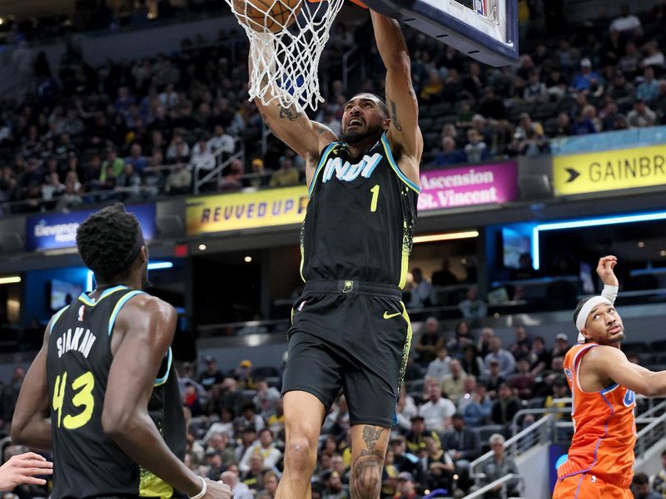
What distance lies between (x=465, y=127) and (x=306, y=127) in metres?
15.3

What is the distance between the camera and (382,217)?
5.61 meters

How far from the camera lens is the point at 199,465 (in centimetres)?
1547

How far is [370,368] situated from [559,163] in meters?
14.6

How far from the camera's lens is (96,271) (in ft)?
13.4

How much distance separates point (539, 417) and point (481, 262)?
819cm

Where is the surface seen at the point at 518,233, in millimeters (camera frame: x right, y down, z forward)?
(4036, -354, 24203)

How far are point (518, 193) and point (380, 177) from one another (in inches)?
572

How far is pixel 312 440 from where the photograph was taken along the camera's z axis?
17.0 feet

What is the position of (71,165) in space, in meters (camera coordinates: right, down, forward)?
(-5.81, -1.88, 24.67)

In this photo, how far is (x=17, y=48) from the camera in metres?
31.4

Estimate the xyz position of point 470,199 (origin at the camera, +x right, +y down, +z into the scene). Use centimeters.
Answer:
(253, -92, 2038)

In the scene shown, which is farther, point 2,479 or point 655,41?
point 655,41

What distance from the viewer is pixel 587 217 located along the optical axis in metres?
23.0

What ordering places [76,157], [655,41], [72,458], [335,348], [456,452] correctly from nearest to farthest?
[72,458], [335,348], [456,452], [655,41], [76,157]

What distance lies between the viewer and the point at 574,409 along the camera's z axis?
22.1 ft

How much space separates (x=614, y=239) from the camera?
80.5ft

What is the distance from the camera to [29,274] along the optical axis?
28.3 meters

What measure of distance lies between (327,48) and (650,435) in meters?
14.5

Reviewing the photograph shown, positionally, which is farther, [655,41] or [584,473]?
[655,41]

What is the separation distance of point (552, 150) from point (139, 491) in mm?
16154

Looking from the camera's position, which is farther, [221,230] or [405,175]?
[221,230]

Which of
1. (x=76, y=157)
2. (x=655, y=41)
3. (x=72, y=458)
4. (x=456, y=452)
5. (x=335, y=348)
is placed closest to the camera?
(x=72, y=458)
